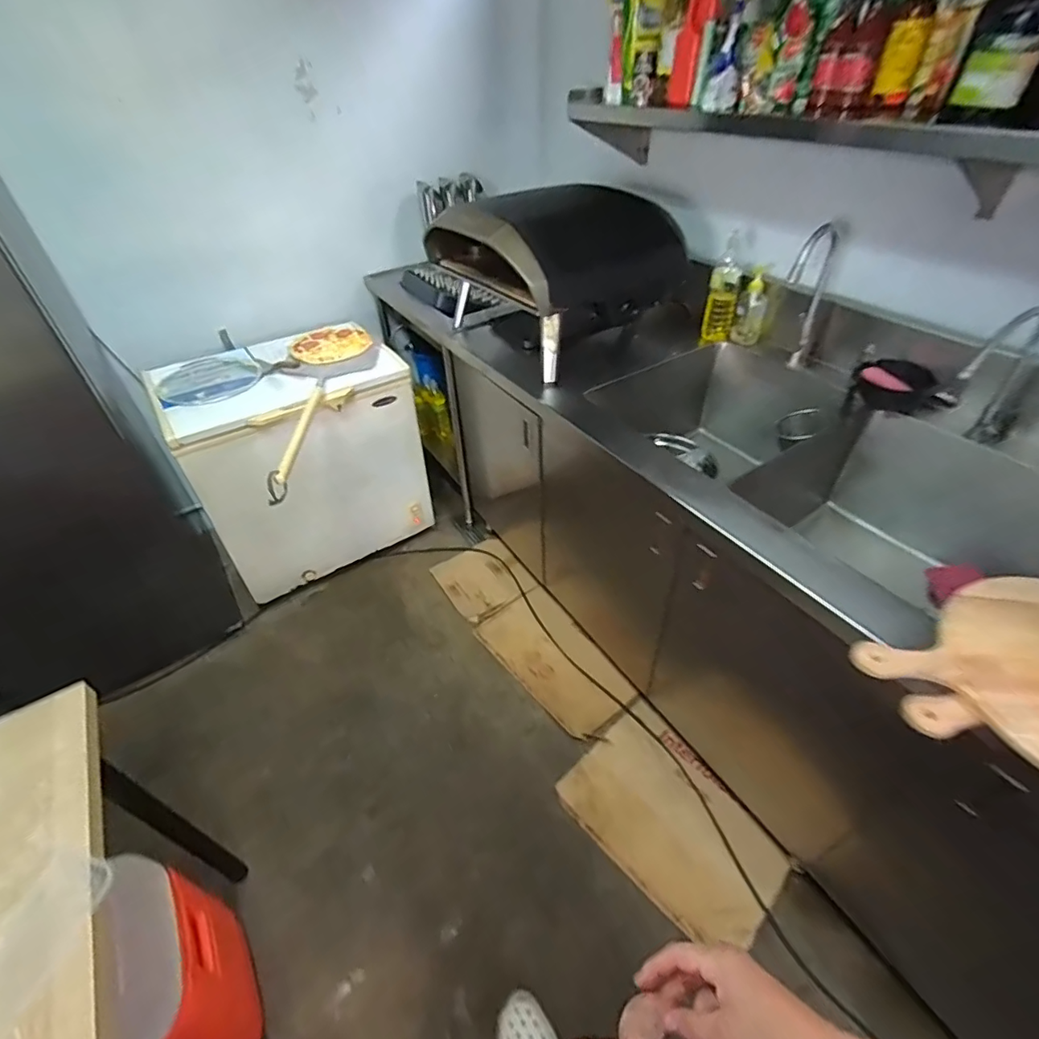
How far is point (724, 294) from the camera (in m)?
1.400
